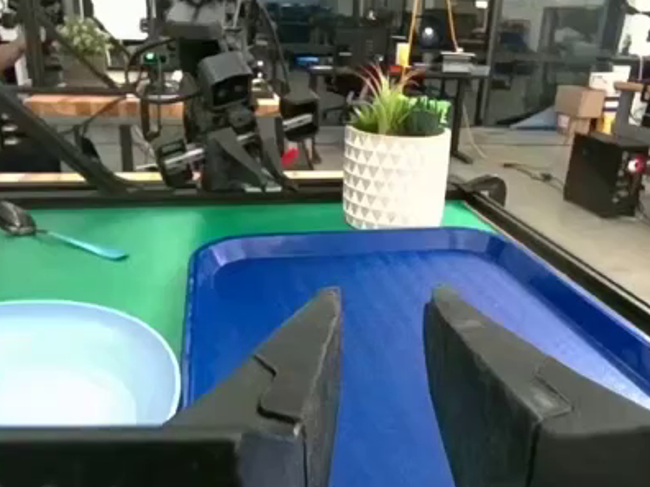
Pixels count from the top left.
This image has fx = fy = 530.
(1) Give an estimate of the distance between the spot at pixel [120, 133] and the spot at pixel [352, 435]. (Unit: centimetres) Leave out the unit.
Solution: 171
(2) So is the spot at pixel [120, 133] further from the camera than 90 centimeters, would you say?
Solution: Yes.
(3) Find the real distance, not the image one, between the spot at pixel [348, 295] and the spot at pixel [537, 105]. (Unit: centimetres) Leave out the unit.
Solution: 549
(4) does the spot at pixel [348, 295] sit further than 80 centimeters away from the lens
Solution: No.
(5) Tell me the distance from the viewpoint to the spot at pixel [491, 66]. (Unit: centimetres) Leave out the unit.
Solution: 517
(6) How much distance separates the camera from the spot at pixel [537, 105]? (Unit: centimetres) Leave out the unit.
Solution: 534
